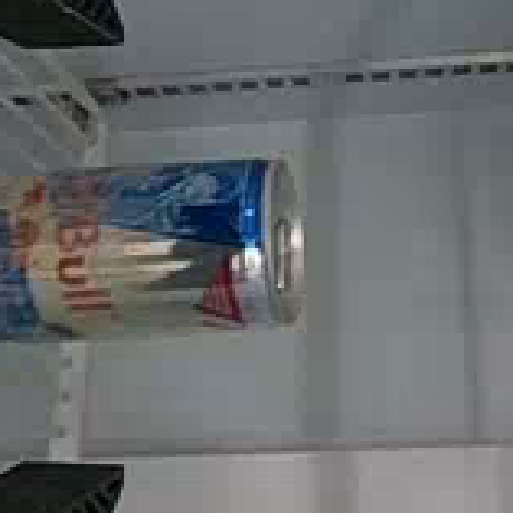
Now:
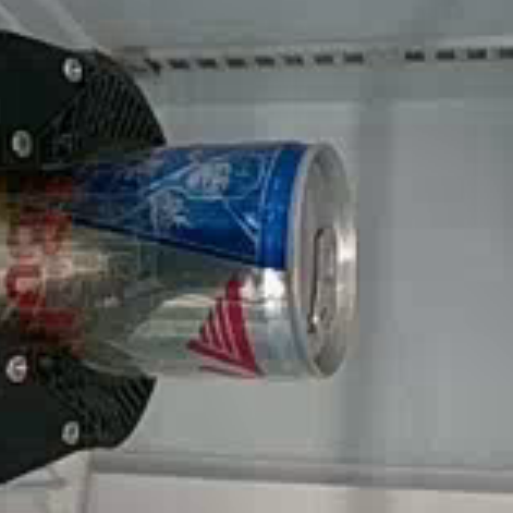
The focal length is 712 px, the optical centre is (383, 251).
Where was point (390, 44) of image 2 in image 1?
[333, 68]
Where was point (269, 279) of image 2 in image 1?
[248, 255]
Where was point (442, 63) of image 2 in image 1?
[378, 83]
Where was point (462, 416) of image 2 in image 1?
[413, 386]
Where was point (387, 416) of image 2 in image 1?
[348, 391]
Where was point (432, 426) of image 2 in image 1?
[388, 397]
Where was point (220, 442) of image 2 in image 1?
[201, 425]
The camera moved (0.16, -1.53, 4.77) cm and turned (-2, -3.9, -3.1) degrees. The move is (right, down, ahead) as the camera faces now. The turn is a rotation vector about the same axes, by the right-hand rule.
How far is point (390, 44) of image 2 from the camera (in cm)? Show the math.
In image 1: (333, 68)
Lens distortion: small
Corrected for the turn = (333, 68) rotated by (2, 3.9, 3.1) degrees = (392, 41)
Disparity in y = 41 − 44 = -3 px, too small to triangulate
Depth ≈ 31.9 cm
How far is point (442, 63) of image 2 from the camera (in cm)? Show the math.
In image 1: (378, 83)
Lens distortion: small
Corrected for the turn = (378, 83) rotated by (2, 3.9, 3.1) degrees = (437, 57)
Disparity in y = 57 − 63 = -6 px, too small to triangulate
Depth ≈ 32.8 cm
